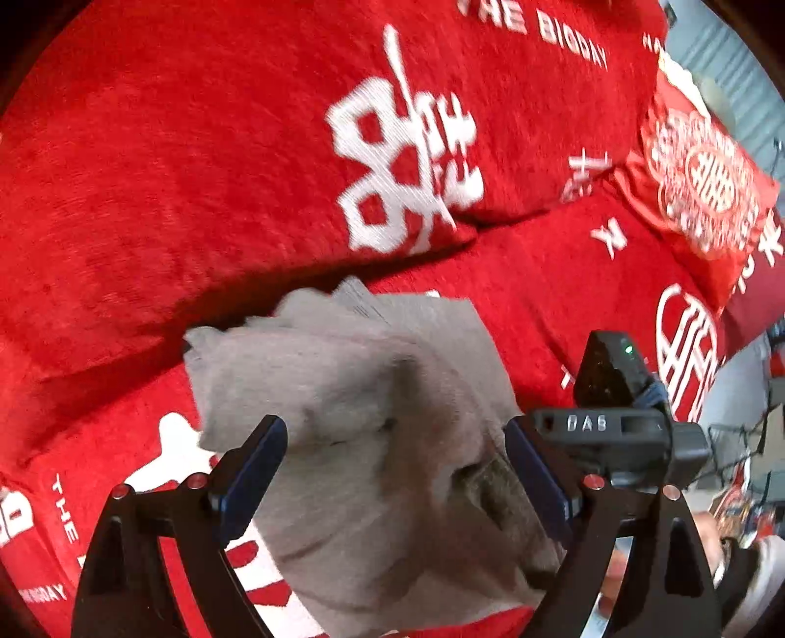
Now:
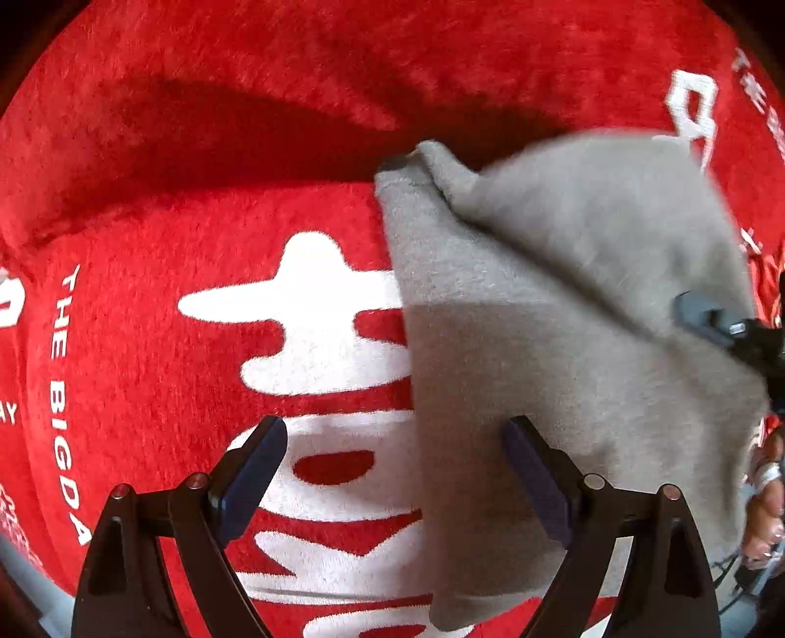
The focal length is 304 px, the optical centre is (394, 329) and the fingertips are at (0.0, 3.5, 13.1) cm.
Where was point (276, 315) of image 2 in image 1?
[172, 476]
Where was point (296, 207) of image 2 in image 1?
[154, 399]
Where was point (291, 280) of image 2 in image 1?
[171, 451]
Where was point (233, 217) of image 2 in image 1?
[126, 417]
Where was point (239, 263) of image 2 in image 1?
[142, 449]
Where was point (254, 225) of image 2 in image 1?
[138, 419]
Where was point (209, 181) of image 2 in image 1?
[103, 399]
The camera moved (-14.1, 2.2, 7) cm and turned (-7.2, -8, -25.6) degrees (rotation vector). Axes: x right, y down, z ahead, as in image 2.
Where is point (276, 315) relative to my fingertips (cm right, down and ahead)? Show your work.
Same point in image 1: (172, 476)
Lens distortion: too large to triangulate
Depth by eye ≈ 17.2 cm
Right of the camera ≈ -7.0 cm
Down from the camera ≈ -0.8 cm
Offset = (right, down, depth) - fingertips = (-7.0, -0.8, 17.2) - (0.0, 3.5, 13.1) = (-7.0, -4.3, 4.1) cm
Between the fingers? no
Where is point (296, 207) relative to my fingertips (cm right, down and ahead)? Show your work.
Same point in image 1: (154, 399)
Lens distortion: too large to triangulate
Depth by eye ≈ 19.2 cm
Right of the camera ≈ -6.8 cm
Down from the camera ≈ -8.5 cm
Offset = (right, down, depth) - fingertips = (-6.8, -8.5, 19.2) - (0.0, 3.5, 13.1) = (-6.8, -12.0, 6.1) cm
Between the fingers? no
